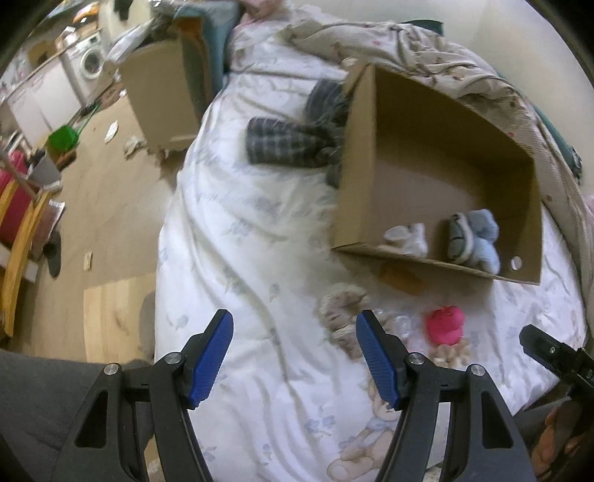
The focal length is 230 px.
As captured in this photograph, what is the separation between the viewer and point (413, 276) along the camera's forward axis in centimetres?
24.2

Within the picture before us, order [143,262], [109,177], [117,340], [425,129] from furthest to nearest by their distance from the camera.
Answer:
[109,177] > [143,262] > [117,340] > [425,129]

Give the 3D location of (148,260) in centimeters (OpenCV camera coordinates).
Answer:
(-53.8, 3.0, 72.2)

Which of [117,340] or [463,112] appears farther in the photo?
[117,340]

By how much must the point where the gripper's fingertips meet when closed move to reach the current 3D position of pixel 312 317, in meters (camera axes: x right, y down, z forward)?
(0.018, 0.028, 0.084)

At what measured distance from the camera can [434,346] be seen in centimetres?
21.2

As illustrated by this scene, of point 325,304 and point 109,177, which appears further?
point 109,177

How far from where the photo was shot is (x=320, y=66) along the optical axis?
481 millimetres

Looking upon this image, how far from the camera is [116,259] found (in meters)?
0.704

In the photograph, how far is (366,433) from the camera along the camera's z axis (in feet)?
0.541

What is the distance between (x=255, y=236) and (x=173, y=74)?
67.8 centimetres

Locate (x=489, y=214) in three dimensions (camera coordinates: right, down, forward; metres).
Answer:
(0.248, -0.048, 0.210)

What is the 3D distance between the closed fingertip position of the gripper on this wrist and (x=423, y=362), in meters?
0.079

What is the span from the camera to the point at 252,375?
0.186 metres

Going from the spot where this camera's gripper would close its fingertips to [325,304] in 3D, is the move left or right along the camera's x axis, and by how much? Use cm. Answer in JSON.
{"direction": "right", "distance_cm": 3.0}

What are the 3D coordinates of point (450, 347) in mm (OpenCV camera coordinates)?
(172, 106, 194)

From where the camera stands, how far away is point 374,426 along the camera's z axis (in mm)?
169

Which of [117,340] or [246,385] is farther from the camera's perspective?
[117,340]

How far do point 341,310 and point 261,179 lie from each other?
7.23 inches

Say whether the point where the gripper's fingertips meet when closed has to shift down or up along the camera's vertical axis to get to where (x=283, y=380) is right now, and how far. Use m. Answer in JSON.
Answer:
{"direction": "down", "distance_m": 0.083}

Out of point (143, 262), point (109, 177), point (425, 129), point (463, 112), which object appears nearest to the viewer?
point (463, 112)

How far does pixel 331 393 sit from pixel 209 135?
1.245ft

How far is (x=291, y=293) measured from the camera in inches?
8.74

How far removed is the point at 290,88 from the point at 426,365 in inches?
21.18

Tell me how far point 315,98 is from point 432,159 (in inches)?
8.55

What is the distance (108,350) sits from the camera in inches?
17.41

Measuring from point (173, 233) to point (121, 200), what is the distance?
0.886 metres
